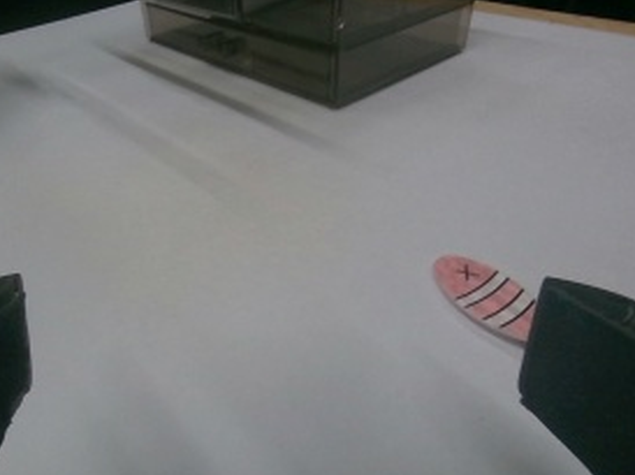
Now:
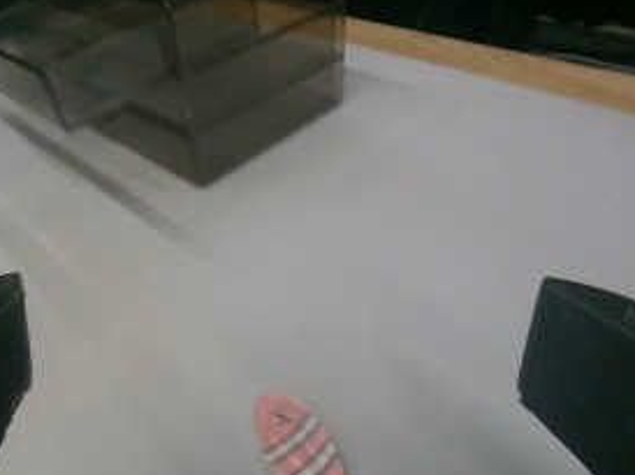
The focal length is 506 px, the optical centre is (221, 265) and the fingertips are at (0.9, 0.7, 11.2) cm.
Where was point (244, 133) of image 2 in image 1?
[380, 61]
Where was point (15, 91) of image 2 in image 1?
out of view
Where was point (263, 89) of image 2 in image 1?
[402, 20]
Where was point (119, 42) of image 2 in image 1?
out of view
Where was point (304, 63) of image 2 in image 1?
[440, 4]
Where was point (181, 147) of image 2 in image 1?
[320, 67]
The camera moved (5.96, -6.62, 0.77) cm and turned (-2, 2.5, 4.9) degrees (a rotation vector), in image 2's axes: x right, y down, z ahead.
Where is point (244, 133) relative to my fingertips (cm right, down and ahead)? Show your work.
Match in image 1: (380, 61)
Lens distortion: small
With the camera's turn undone = (380, 61) rotated by (2, -2.5, -4.9) degrees = (340, 31)
Shift in y = 31 - 133 = -102 px
Pixels from centre = 31 - 265 = -234 px
Depth = (focal length * move down - pixels from centre * move ahead) / shift = (506 * (-6.62) - (-234) * 0.77) / (-102) = (-3349.72 - (-180.18)) / (-102) = -3169.54 / (-102) = 31.1 cm
Right of the camera = (x - centre x) * depth / focal length = (244 - 221) * 31.1 / 506 = 1.4 cm
Down from the camera = (y - centre y) * depth / focal length = (133 - 265) * 31.1 / 506 = -8.1 cm
Offset = (right, down, depth) - fingertips = (1.4, -8.1, 31.1) - (0.9, 0.7, 11.2) = (0.5, -8.8, 19.9) cm
Between the fingers? no
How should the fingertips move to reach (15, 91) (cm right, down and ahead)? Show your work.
Match in image 1: out of view, so can't triangulate
Depth: about 26.2 cm
Right of the camera: about -10.8 cm
Down from the camera: about -9.1 cm
Offset = (right, down, depth) - fingertips = (-10.8, -9.1, 26.2) - (0.9, 0.7, 11.2) = (-11.7, -9.8, 15.0) cm
Between the fingers? no
